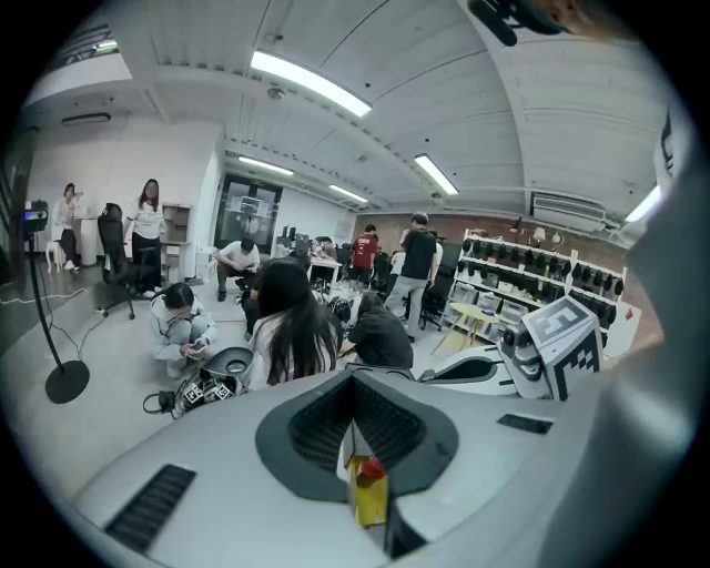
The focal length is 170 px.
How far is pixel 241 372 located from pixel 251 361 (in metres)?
0.173

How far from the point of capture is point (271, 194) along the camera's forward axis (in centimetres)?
463.6

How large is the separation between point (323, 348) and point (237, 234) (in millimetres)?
5529

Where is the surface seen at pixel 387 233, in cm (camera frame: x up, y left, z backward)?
(150.0, -94.3, -491.4)

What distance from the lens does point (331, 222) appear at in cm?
534.2

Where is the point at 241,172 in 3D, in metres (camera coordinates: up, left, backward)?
(2.990, 3.119, -3.500)

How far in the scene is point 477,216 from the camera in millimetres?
3202

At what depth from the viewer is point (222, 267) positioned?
6.665ft

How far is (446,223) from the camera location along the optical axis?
3.711 metres

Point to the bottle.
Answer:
(371,470)

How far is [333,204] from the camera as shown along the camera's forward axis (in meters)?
5.213

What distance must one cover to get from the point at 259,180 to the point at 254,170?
30.83 inches

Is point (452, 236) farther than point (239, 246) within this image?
Yes

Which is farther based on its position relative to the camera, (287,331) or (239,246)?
(239,246)

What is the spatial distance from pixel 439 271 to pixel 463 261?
49.8 cm

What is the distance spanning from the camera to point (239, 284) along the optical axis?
239.2 centimetres

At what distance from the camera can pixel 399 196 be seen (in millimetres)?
4280

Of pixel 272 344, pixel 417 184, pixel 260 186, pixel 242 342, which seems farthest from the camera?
pixel 260 186
